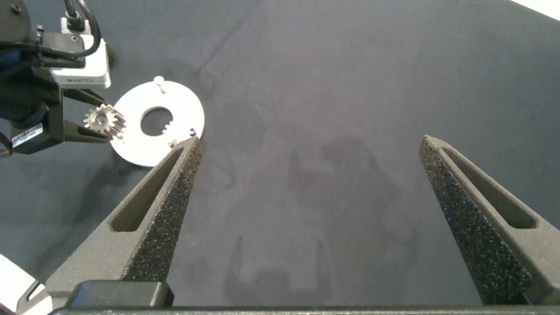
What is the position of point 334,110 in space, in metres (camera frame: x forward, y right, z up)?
(0.441, 0.079, 0.073)

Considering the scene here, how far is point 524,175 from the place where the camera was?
0.418 m

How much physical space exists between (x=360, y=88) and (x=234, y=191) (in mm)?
255

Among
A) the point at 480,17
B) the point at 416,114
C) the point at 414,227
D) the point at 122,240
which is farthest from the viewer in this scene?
the point at 480,17

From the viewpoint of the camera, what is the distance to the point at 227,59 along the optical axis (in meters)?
0.465

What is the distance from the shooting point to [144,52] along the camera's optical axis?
46.4 centimetres

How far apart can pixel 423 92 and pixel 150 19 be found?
47.6cm

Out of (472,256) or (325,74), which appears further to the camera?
(325,74)

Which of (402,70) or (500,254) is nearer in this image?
(500,254)

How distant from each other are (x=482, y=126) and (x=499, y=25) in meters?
0.217

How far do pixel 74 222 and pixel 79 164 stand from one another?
0.082 m

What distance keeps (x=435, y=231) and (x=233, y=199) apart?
0.281 meters

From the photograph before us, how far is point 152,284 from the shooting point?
2.53 inches

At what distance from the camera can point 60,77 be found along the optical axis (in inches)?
10.37

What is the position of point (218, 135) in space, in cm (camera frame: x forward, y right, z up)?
(42.1, -9.7, 3.4)

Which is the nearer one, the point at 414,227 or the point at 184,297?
the point at 184,297

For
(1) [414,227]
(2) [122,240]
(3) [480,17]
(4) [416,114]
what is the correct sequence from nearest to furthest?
(2) [122,240]
(1) [414,227]
(4) [416,114]
(3) [480,17]

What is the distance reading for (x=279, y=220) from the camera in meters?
0.384

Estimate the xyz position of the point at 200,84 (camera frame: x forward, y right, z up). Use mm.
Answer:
(448, -131, 116)

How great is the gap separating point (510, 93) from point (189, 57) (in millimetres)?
532

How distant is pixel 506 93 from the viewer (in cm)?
46.4

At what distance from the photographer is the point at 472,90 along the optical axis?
46.3 centimetres

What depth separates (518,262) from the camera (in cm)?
7.0
